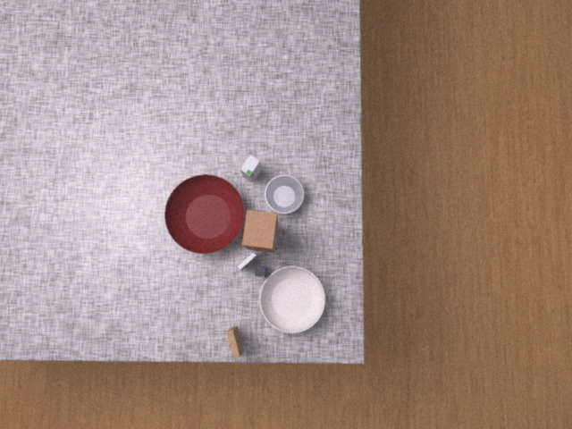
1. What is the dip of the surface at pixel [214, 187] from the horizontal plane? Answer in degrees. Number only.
44
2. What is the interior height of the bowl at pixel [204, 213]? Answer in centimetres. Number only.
4.4
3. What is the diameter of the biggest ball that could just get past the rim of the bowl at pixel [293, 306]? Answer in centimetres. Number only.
13.2
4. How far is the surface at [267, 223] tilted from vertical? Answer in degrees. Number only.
90
